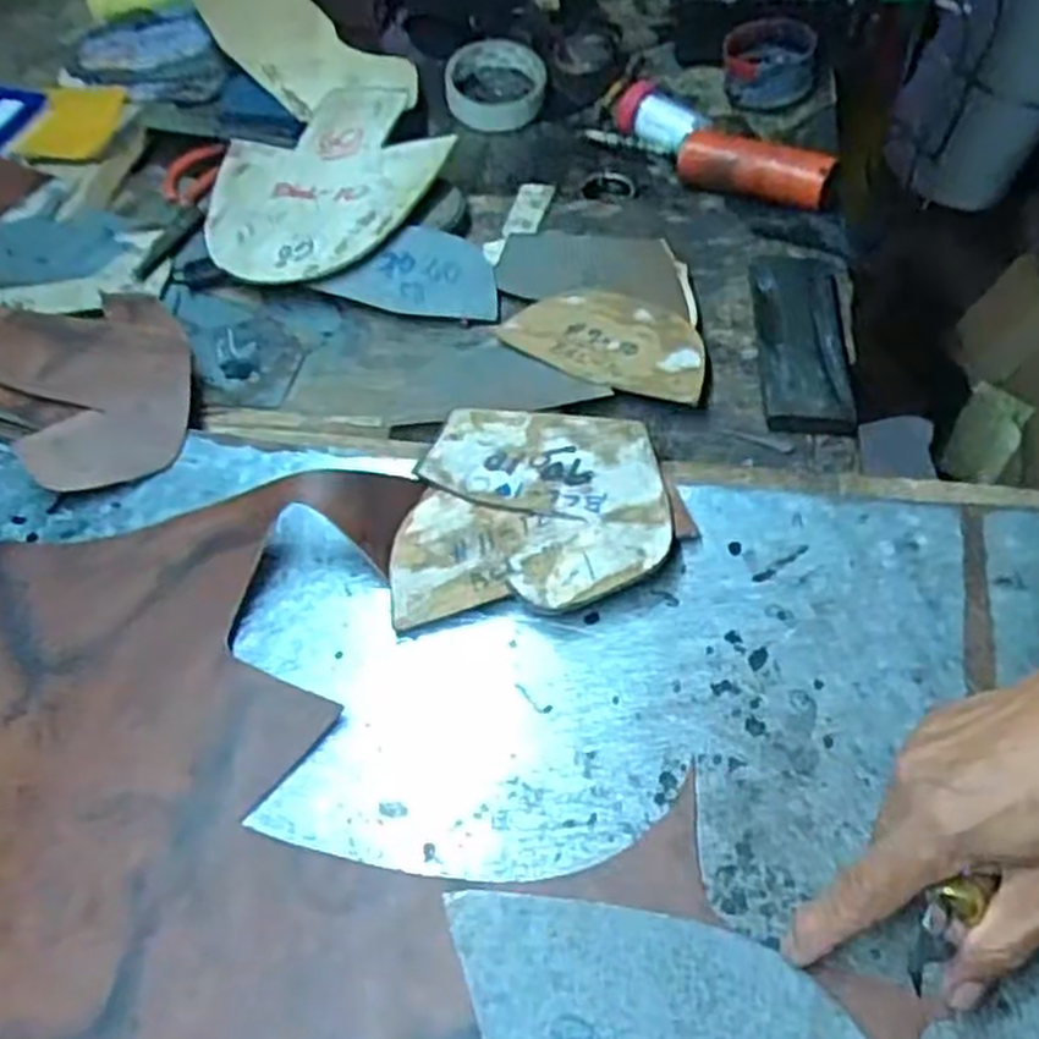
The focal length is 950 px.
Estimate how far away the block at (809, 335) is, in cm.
60.4
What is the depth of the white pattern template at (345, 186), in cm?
70.3
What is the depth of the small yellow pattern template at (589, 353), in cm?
61.5
